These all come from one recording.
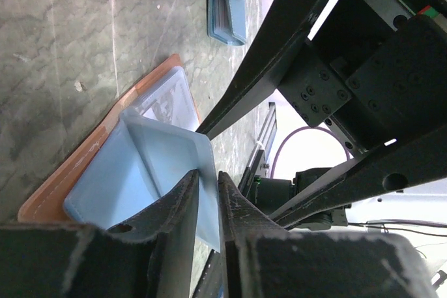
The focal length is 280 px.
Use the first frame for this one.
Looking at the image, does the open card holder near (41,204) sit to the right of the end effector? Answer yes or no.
no
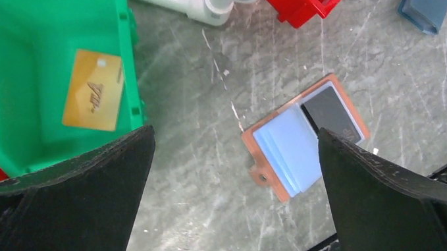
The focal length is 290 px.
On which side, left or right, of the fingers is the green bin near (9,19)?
Hmm, left.
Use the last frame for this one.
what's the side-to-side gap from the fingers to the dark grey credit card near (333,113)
12.0 centimeters to the right to line up with the dark grey credit card near (333,113).
